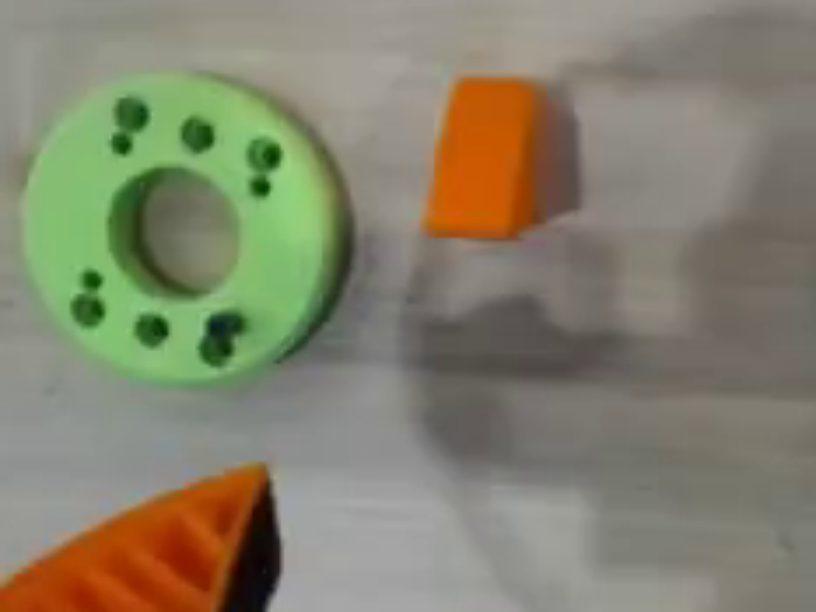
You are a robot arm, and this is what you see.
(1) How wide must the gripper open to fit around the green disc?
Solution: approximately 9.0 cm
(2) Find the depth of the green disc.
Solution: approximately 35.5 cm
